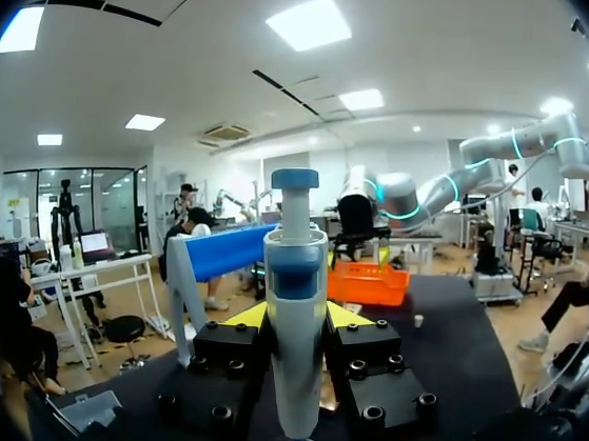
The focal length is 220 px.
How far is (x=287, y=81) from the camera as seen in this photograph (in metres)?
2.414

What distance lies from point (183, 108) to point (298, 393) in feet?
11.875

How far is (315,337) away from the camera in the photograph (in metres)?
0.084

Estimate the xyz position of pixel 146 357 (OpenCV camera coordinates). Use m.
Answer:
(-1.106, 1.027, 1.168)

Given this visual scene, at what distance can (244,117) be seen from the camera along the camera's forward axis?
3.475 m

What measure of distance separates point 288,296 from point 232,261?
0.309 meters

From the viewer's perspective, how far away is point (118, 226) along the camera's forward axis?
14.303 ft

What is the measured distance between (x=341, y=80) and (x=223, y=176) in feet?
13.855

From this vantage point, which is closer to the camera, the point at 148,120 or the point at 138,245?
the point at 148,120

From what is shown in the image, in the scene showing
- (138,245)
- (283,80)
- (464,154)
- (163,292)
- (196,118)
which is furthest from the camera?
(138,245)

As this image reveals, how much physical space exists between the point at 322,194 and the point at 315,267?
5.860 meters

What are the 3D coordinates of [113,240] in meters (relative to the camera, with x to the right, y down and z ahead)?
(-4.503, 0.499, 4.202)

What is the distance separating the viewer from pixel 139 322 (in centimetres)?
110.8

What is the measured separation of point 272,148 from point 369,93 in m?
3.177

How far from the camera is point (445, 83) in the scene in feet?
6.786

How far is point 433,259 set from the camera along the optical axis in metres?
3.438

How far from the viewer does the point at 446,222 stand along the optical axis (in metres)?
4.323

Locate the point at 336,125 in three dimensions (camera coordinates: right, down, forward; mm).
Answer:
(792, -1783, 3894)

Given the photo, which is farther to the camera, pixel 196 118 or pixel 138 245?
pixel 138 245

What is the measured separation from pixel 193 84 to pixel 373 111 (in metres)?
2.905

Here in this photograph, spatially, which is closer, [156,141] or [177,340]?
[177,340]

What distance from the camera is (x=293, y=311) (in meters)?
0.082

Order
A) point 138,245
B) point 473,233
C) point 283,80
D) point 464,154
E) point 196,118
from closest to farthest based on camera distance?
point 464,154, point 283,80, point 196,118, point 473,233, point 138,245
